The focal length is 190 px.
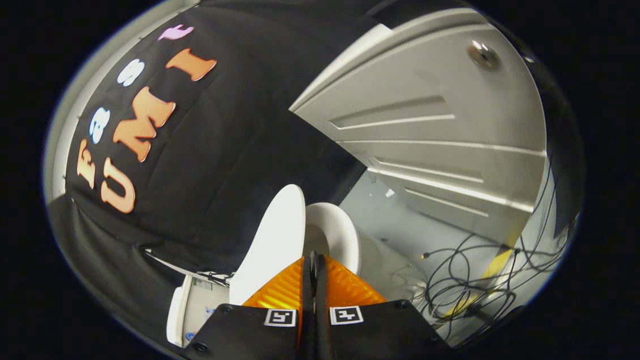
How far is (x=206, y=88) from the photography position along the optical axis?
28.57 inches

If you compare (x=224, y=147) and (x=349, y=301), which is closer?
(x=349, y=301)

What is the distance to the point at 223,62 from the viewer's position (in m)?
0.703

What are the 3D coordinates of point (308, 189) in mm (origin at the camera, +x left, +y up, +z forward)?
(70, -68, 1183)

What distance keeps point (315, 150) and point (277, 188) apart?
34.6cm

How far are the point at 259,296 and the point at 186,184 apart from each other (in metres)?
1.055

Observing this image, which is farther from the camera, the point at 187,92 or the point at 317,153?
the point at 317,153

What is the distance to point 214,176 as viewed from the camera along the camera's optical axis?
0.913 meters

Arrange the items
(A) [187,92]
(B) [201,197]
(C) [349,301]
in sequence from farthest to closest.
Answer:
(B) [201,197] > (A) [187,92] > (C) [349,301]

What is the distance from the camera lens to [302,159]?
1.089m

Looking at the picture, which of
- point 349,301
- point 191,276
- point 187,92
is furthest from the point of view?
point 187,92

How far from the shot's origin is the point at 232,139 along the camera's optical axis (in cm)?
88.7

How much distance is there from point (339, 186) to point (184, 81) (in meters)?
1.238

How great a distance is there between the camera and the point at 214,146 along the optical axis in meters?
0.856

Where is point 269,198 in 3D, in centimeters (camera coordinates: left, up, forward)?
(30.8, -12.8, 109.5)

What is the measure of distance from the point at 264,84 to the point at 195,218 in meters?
0.988

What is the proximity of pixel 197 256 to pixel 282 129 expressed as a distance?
120.9cm

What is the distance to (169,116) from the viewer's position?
0.688 metres

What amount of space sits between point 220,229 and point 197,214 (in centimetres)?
19.6

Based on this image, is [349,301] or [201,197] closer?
[349,301]

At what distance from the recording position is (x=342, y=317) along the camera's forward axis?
60 millimetres

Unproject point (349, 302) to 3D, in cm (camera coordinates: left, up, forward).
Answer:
(-1.7, -7.5, 7.8)

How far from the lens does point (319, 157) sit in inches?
44.20
